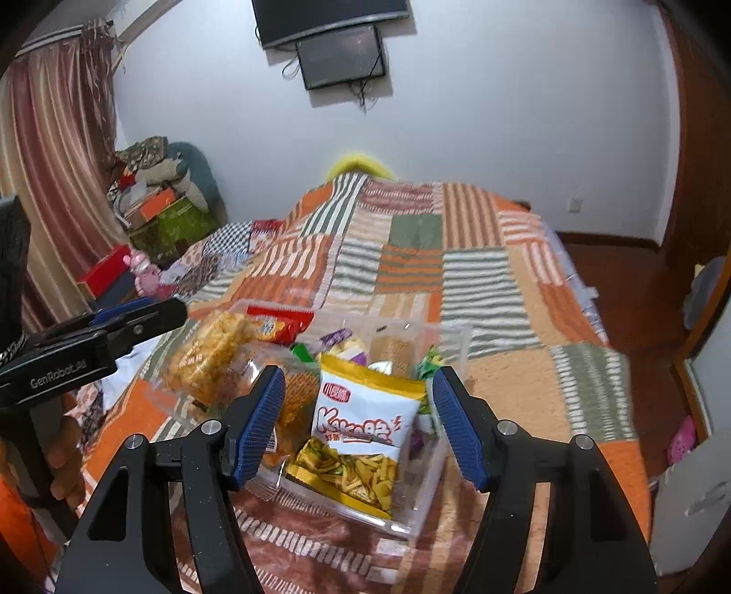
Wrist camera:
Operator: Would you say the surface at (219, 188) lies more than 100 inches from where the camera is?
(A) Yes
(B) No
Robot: B
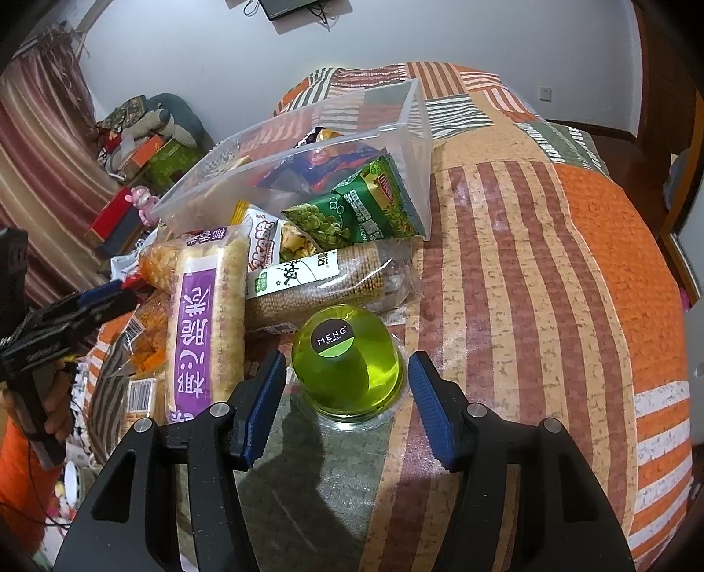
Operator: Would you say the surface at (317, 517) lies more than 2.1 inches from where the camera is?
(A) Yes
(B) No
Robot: A
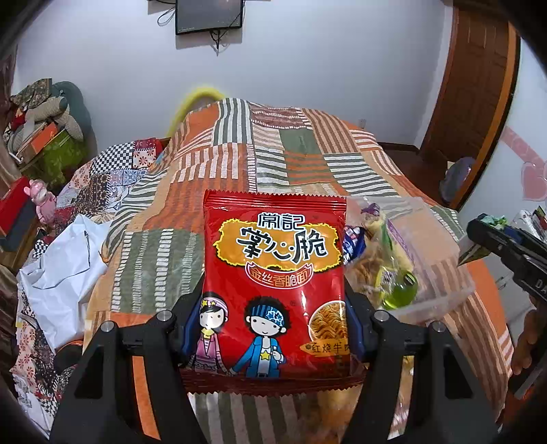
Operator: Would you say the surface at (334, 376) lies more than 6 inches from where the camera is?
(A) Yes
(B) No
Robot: B
